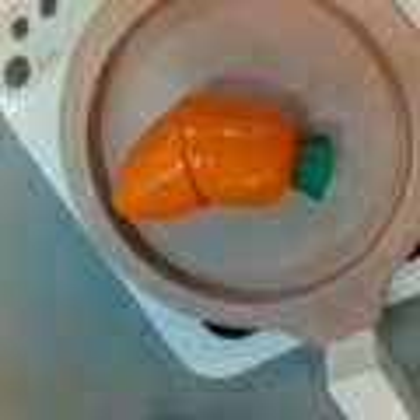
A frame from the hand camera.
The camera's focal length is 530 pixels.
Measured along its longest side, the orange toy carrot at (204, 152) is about 7 cm.
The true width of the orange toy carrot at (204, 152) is 3 cm.
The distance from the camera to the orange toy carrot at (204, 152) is 16 cm.
